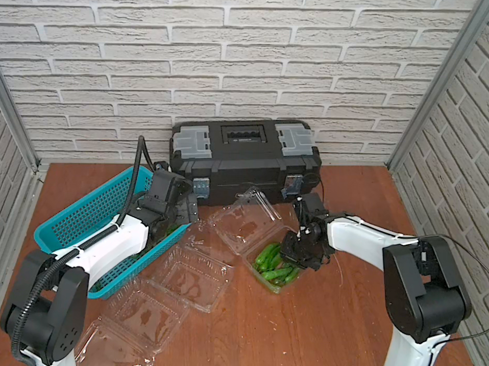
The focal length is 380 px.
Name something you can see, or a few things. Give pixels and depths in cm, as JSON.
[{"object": "clear clamshell container with peppers", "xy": [123, 342], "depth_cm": 83.4}]
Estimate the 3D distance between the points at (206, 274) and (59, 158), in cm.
65.5
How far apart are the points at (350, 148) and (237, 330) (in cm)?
71.8
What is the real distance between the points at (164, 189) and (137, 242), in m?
0.12
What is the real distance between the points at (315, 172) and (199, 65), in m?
0.42
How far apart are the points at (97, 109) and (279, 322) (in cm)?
77.7
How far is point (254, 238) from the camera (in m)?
1.00
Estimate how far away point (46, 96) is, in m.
1.08
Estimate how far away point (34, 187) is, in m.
1.20
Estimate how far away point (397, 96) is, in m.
1.08
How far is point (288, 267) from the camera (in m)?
0.98
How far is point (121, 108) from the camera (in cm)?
112.2
